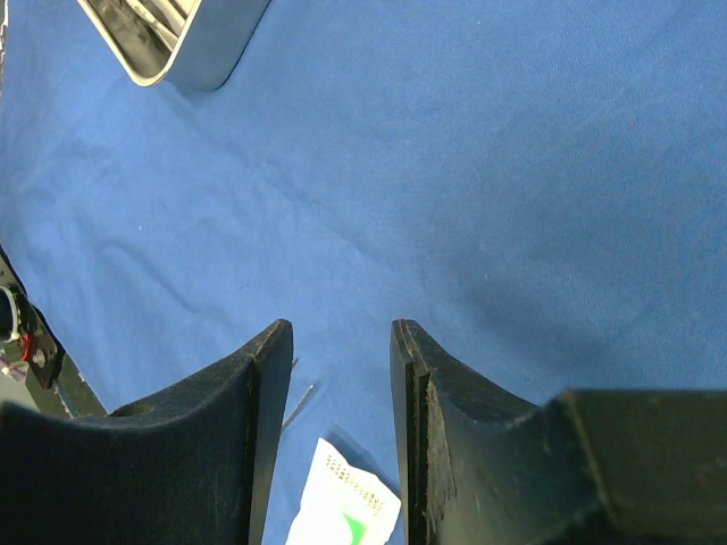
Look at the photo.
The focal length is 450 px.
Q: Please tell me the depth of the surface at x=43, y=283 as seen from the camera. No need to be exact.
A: Roughly 0.45 meters.
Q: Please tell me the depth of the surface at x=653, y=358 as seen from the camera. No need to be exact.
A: Roughly 0.17 meters.
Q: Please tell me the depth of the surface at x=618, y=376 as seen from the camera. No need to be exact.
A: Roughly 0.18 meters.
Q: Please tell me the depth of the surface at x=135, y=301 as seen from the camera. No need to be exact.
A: Roughly 0.36 meters.
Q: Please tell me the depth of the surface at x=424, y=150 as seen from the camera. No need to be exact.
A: Roughly 0.22 meters.
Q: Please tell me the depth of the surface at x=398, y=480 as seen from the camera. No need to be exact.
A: Roughly 0.24 meters.
